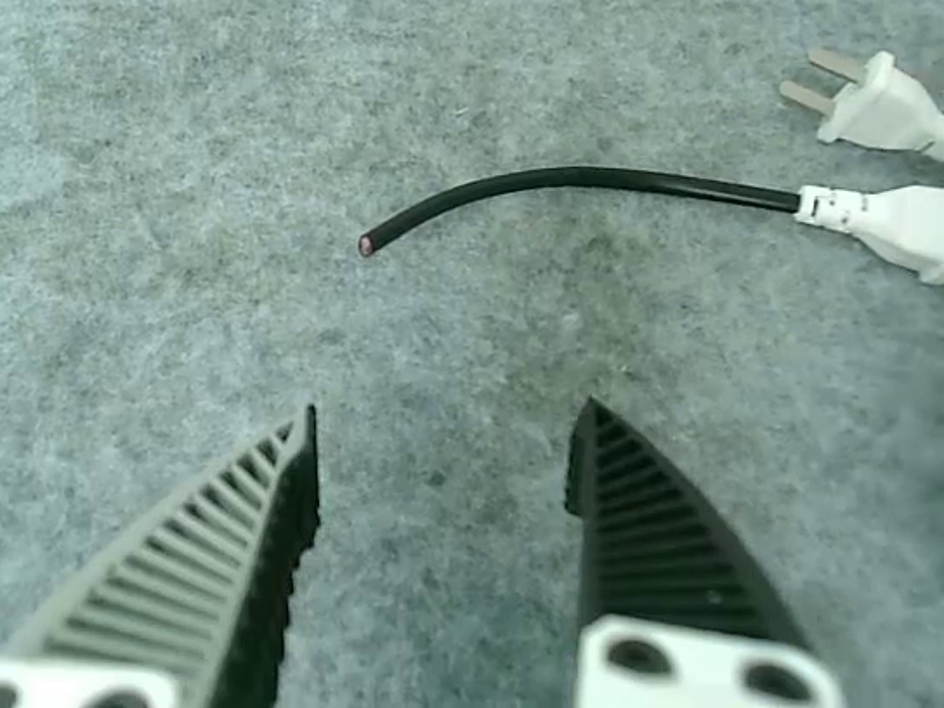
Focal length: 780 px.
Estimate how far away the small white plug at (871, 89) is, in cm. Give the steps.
Physical span ≈ 2.4 cm
Opposite edges: (862, 144), (877, 55)
Apparent span = √((877 - 862)² + (144 - 55)²) = 90 px
Depth = focal length × physical span / apparent span = 780 × 2.4 / 90 = 20.8 cm
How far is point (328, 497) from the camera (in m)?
0.174
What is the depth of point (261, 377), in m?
0.184
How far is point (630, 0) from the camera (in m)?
0.235
